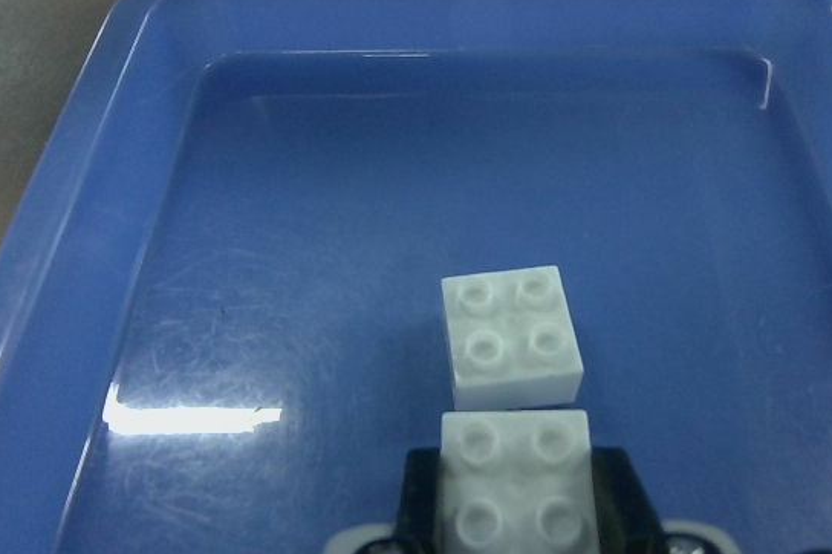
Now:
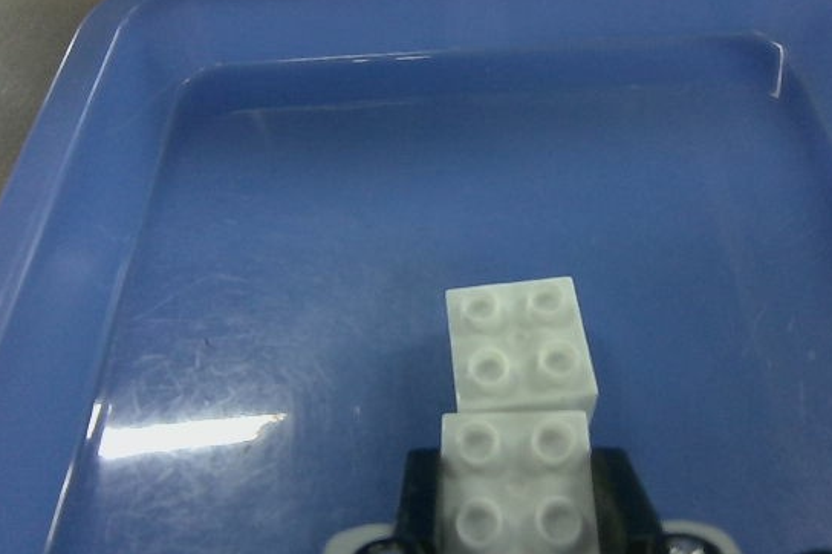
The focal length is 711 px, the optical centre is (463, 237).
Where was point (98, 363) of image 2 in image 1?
[120, 326]
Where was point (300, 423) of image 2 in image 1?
[308, 388]
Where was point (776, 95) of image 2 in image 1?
[763, 107]
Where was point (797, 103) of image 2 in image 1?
[781, 116]
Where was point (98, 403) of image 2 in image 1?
[120, 363]
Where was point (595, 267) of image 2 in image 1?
[586, 259]
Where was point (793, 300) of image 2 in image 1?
[766, 298]
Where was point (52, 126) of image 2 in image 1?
[84, 103]
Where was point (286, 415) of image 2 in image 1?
[295, 383]
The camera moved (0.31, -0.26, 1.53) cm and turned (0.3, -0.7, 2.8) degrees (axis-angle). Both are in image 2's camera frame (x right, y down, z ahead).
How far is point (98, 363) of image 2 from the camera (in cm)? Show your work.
In image 1: (120, 326)
Lens distortion: small
Without the rotation = (120, 326) rotated by (-0.3, 0.7, -2.8) degrees = (135, 346)
Shift in x = 135 − 98 = 37 px
Pixels from centre = 135 − 463 = -328 px
Depth = (focal length × move right − pixels from centre × move ahead) / shift = (711 × 0.31 − (-328) × 1.53) / 37 = (220.41 − (-501.84)) / 37 = 722.25 / 37 = 19.5 cm
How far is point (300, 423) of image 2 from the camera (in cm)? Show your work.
In image 1: (308, 388)
Lens distortion: small
Without the rotation = (308, 388) rotated by (-0.3, 0.7, -2.8) degrees = (325, 399)
Shift in x = 325 − 300 = 25 px
Pixels from centre = 325 − 463 = -138 px
Depth = (focal length × move right − pixels from centre × move ahead) / shift = (711 × 0.31 − (-138) × 1.53) / 25 = (220.41 − (-211.14)) / 25 = 431.55 / 25 = 17.3 cm
